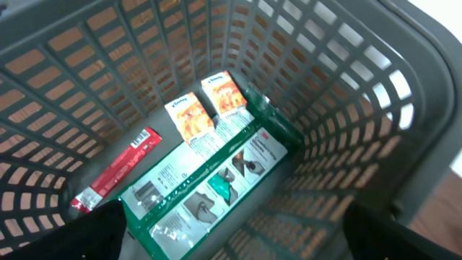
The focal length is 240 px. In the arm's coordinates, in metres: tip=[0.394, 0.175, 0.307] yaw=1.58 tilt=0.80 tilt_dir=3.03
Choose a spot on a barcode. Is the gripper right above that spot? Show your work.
Barcode: at (148, 195)
Spot straight below the gripper: (209, 213)
Offset right in the image ≈ -0.092 m
Offset up in the image ≈ 0.025 m
Image right, in the arm's axes = (cos(yaw), sin(yaw)) = (cos(1.58), sin(1.58)) = (-0.009, 1.000)
Image up, in the arm's axes = (-sin(yaw), cos(yaw)) = (-1.000, -0.009)
Move = offset right × image right + offset up × image up = -0.092 × (-0.009, 1.000) + 0.025 × (-1.000, -0.009) = (-0.024, -0.092) m
Goal = tip + move = (0.394, 0.175) + (-0.024, -0.092) = (0.370, 0.083) m
Length of the move = √((-0.024)² + (-0.092)²) = 0.095 m
Lined up (within 0.02 m)? 0.095 ≥ 0.02, so no
